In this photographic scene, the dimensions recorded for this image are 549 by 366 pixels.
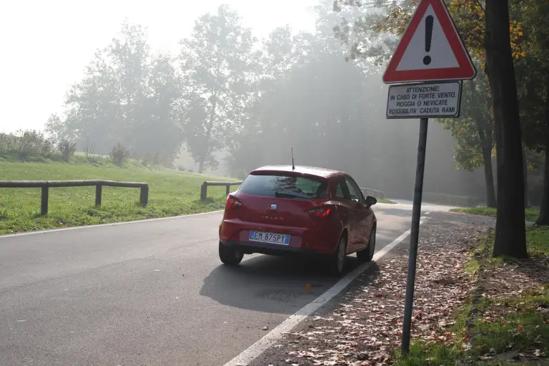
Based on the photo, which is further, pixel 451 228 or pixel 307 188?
pixel 451 228

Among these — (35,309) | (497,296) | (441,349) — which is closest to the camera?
(441,349)

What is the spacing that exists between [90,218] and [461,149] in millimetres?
30712

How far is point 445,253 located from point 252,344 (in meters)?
9.12

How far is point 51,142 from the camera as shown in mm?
34375

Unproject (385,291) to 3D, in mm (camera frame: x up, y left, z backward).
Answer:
(-1489, -1523, -9414)

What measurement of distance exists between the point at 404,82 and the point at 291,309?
3.17 meters

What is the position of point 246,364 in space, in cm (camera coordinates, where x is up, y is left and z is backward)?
(-145, 23, -549)

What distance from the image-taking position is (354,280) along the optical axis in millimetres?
10250

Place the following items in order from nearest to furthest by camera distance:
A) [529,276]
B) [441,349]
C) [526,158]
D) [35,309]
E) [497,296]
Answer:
[441,349]
[35,309]
[497,296]
[529,276]
[526,158]

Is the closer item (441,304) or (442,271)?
(441,304)

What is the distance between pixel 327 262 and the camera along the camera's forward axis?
10250 millimetres

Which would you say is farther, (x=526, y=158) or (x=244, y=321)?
(x=526, y=158)

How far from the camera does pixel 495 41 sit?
41.1 feet

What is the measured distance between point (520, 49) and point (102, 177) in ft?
61.4

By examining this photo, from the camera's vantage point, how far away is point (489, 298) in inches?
326

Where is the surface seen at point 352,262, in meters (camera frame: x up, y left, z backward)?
(-1.42, -1.39, -12.34)

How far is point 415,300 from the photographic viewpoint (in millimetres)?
8945

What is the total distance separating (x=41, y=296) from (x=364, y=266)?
19.6ft

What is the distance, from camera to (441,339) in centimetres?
644

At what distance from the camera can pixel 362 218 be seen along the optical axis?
11.8m

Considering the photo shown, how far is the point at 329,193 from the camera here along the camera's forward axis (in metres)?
10.4

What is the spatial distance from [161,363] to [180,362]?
16cm
